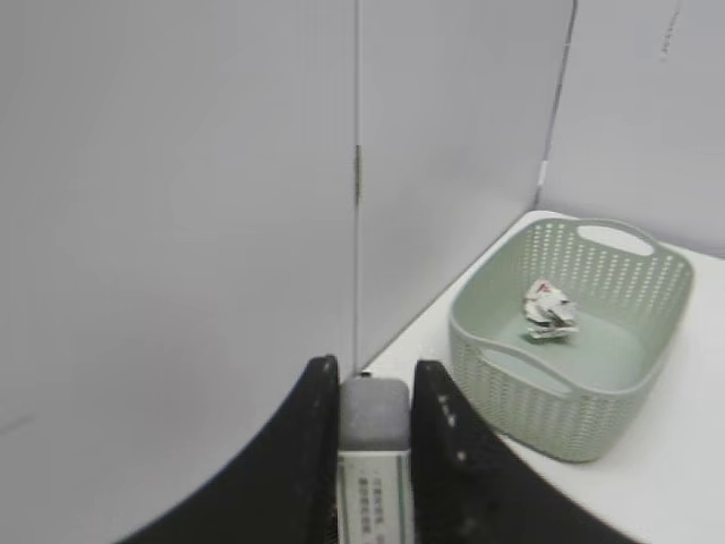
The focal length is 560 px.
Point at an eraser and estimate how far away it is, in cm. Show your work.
Location: (374, 459)
Opposite edges: (338, 458), (409, 458)
Span in pixels = 409 − 338 = 71 px
Actual span ≈ 1.3 cm
Depth = focal length × actual span ÷ span in pixels = 560 × 1.3 ÷ 71 = 10.3 cm
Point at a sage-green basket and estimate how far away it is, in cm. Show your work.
Location: (499, 375)
Opposite edges: (467, 280), (657, 374)
Span in pixels = √((657 − 467)² + (374 − 280)²) = 212 px
Actual span ≈ 15.3 cm
Depth = focal length × actual span ÷ span in pixels = 560 × 15.3 ÷ 212 = 40.4 cm
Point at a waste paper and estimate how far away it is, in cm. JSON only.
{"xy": [549, 312], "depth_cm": 53.1}
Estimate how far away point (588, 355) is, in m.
0.510
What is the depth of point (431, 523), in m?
0.093
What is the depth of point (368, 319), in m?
0.488
